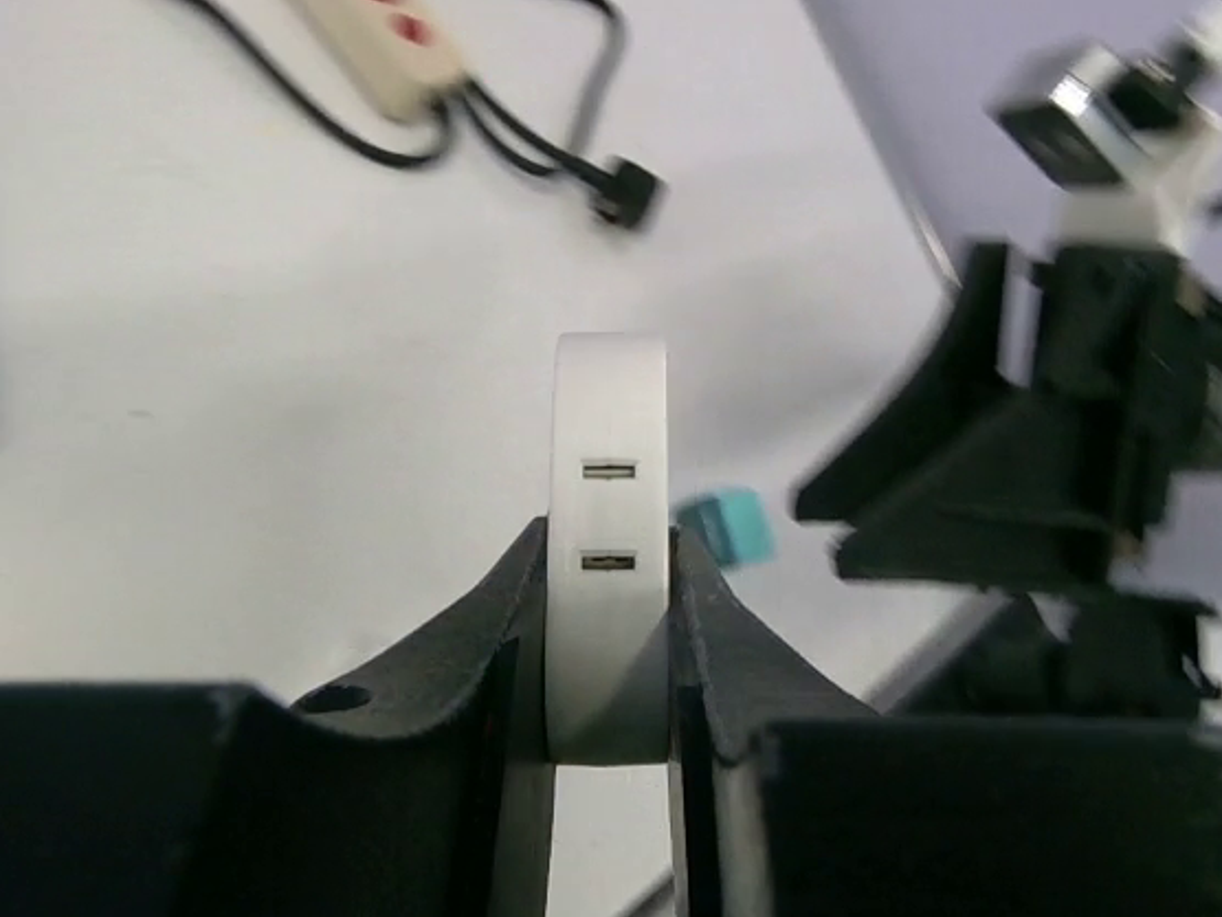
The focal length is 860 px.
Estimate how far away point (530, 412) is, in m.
0.44
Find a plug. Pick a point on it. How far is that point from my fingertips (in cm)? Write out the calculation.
Where the fingertips would meet: at (621, 543), depth ≈ 14.9 cm
Plug: at (627, 194), depth ≈ 49.4 cm
Ahead = object depth - fingertip depth = 49.4 - 14.9 = 34.5 cm
Right of the fingertips ≈ -1.1 cm
Down from the fingertips ≈ -15.9 cm
Straight-line distance = √(ahead² + right² + down²) = √(34.5² + (-1.1)² + (-15.9)²) = 38.0 cm
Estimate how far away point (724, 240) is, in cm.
57.8
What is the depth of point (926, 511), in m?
0.26
